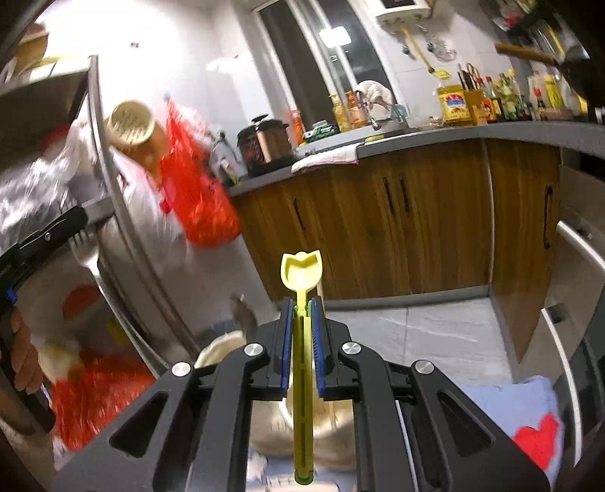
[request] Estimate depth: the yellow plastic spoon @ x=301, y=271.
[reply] 0.140 meters
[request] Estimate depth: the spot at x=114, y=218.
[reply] 0.365 meters
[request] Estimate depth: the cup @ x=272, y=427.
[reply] 0.167 meters
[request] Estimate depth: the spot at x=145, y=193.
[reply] 0.564 meters
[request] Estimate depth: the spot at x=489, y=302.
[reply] 0.818 meters
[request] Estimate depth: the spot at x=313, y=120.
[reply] 1.453 meters
